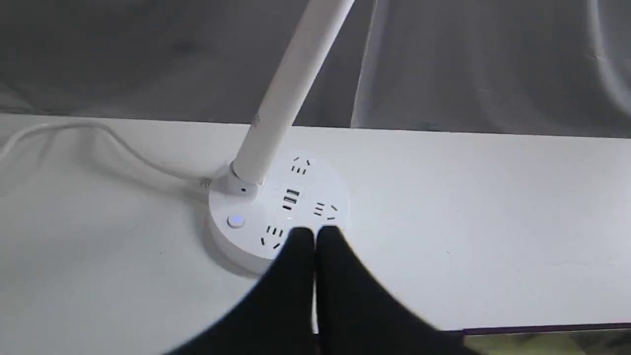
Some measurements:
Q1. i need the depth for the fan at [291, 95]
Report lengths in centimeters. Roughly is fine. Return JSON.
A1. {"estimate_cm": 31}

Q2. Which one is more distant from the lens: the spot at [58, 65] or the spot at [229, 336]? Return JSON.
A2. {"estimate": "spot at [58, 65]"}

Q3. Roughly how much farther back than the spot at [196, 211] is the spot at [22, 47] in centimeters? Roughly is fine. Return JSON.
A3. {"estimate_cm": 15}

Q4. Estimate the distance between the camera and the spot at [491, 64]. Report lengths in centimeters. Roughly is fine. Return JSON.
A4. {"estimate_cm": 69}

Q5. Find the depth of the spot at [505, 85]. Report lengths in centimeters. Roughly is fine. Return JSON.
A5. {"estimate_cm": 71}

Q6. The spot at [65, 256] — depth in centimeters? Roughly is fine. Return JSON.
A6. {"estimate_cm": 41}

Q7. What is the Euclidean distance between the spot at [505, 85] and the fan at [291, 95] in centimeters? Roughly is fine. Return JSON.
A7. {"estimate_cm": 52}

